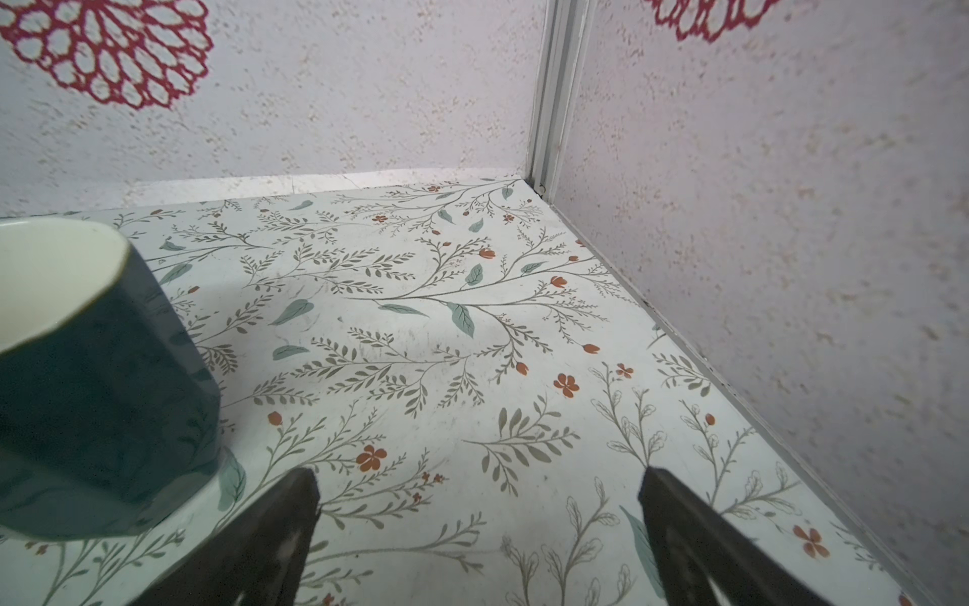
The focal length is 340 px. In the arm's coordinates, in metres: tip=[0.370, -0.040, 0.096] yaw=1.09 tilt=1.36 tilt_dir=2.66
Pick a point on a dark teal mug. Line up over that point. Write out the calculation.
Dark teal mug: at (105, 393)
Going straight down, the gripper lands at: (471, 582)
Offset right in the image ≈ -0.121 m
Offset up in the image ≈ 0.026 m
Image right, in the arm's axes = (cos(yaw), sin(yaw)) = (cos(1.09), sin(1.09)) = (0.462, 0.887)
Image up, in the arm's axes = (-sin(yaw), cos(yaw)) = (-0.887, 0.462)
Move = offset right × image right + offset up × image up = -0.121 × (0.462, 0.887) + 0.026 × (-0.887, 0.462) = (-0.079, -0.095) m
Goal = tip + move = (0.370, -0.040) + (-0.079, -0.095) = (0.291, -0.135) m
Length of the move = √((-0.079)² + (-0.095)²) = 0.124 m
Lined up already (within 0.02 m)? 0.124 ≥ 0.02, so no
